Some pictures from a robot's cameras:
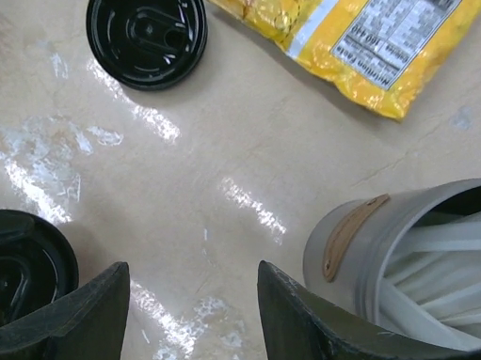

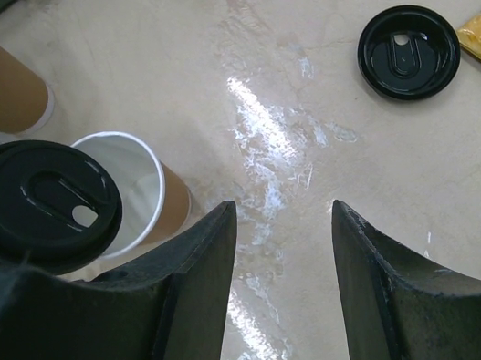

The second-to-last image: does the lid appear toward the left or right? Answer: Left.
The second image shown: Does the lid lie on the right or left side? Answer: Right.
